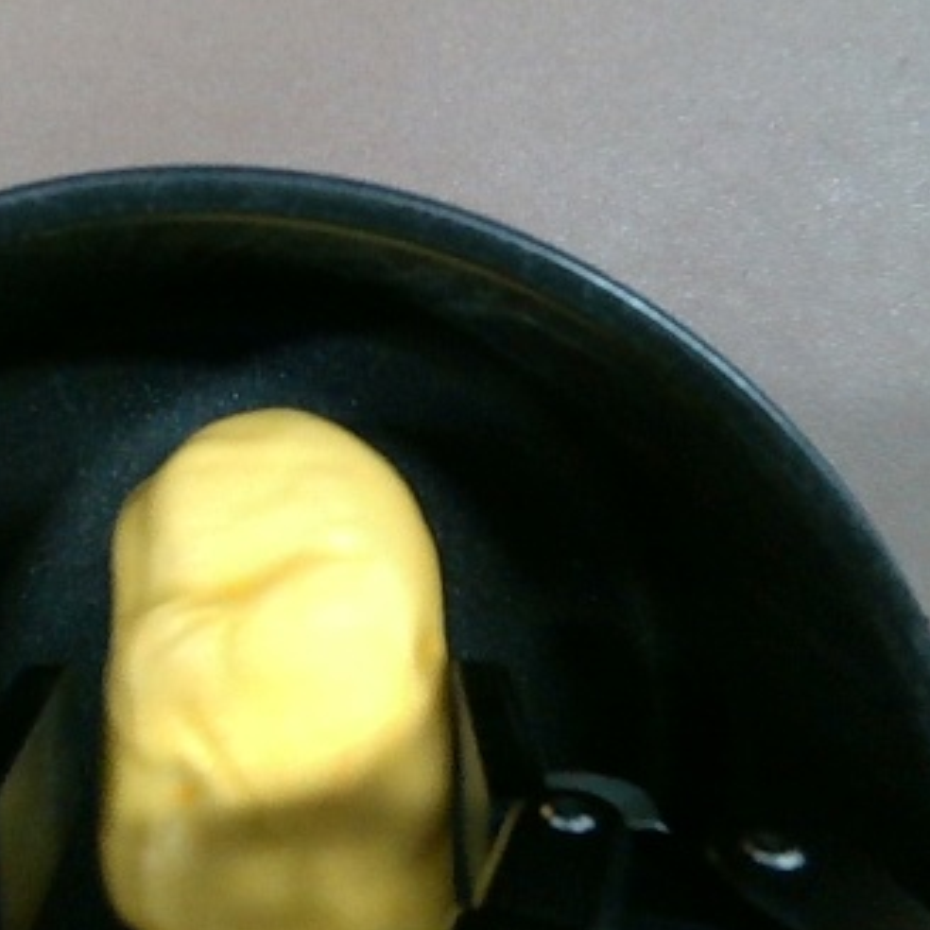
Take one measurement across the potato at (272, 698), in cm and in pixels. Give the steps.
Physical size ≈ 4.4 cm
Opposite edges: (106, 698), (449, 698)
Apparent size = 449 - 106 = 343 px
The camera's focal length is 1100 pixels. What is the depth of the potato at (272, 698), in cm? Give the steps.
Depth = focal length * physical size / apparent size = 1100 * 4.4 / 343 = 14.1 cm
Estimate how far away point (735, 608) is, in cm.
16.6
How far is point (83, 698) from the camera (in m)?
0.194
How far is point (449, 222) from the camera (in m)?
0.118
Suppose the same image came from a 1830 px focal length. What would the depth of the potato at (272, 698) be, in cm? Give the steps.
Depth = focal length * physical size / apparent size = 1830 * 4.4 / 343 = 23.5 cm
